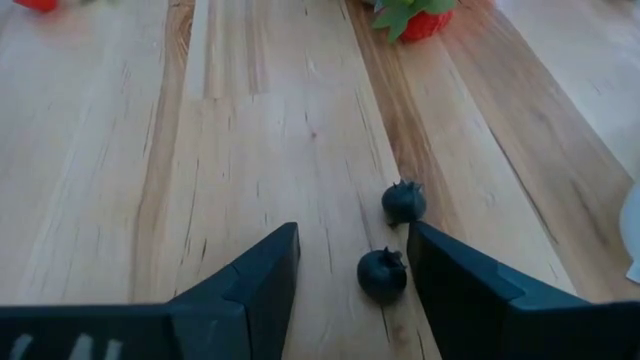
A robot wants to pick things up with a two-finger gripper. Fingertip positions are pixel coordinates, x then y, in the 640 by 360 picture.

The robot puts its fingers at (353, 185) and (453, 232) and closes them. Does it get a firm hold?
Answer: Yes

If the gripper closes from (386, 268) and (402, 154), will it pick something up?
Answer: No

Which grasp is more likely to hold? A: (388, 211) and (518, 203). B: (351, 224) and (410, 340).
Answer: B

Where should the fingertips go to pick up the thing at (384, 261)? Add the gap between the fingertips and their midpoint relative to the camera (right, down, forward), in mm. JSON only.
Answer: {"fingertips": [[321, 284], [433, 270]], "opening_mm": 36, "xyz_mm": [17, 30, 102]}

